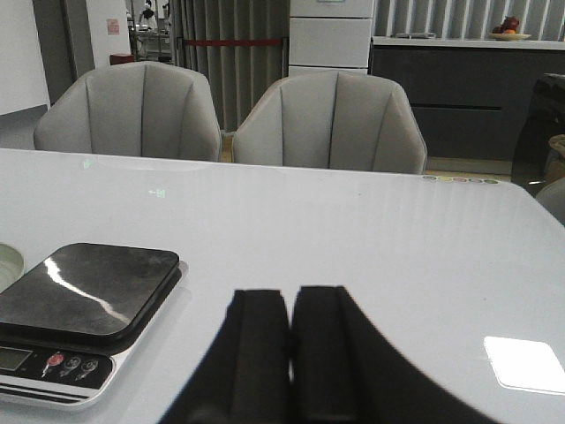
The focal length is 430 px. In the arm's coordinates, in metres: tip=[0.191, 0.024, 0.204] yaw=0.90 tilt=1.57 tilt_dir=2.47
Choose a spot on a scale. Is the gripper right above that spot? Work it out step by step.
Scale: at (77, 314)
Going straight down, the gripper lands at: (290, 321)
Offset right in the picture: about -0.181 m
Offset up in the picture: about 0.217 m
Picture right, in the arm's axes = (cos(yaw), sin(yaw)) = (cos(0.90), sin(0.90)) = (0.622, 0.783)
Picture up, in the arm's axes = (-sin(yaw), cos(yaw)) = (-0.783, 0.622)
Move = offset right * picture right + offset up * picture up = -0.181 * (0.622, 0.783) + 0.217 * (-0.783, 0.622) = (-0.282, -0.007) m
Target = tip + move = (0.191, 0.024) + (-0.282, -0.007) = (-0.091, 0.017) m
Length of the move = sqrt((-0.282)^2 + (-0.007)^2) = 0.282 m
Lined up (within 0.02 m)? 0.282 >= 0.02, so no
